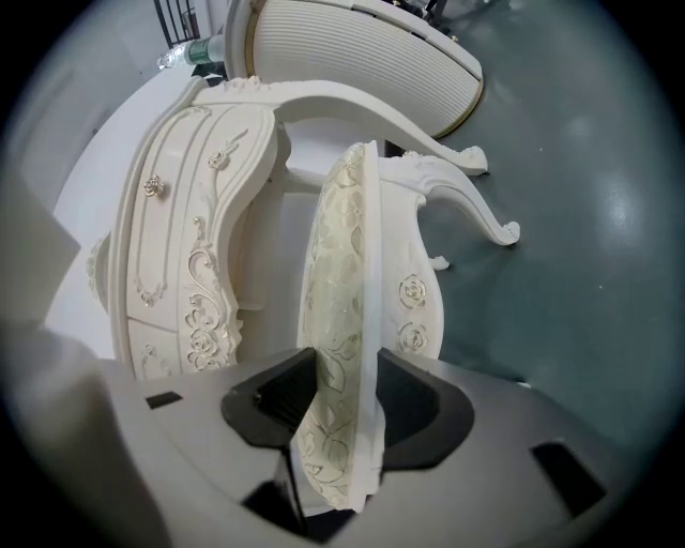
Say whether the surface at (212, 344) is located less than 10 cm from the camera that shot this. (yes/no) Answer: no
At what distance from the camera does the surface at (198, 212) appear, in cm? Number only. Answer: 16.0
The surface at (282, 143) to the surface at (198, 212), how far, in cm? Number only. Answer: 30.6
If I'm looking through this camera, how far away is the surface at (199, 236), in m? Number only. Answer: 0.164
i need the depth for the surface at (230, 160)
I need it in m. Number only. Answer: 0.163
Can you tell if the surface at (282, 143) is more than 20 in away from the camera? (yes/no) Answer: no
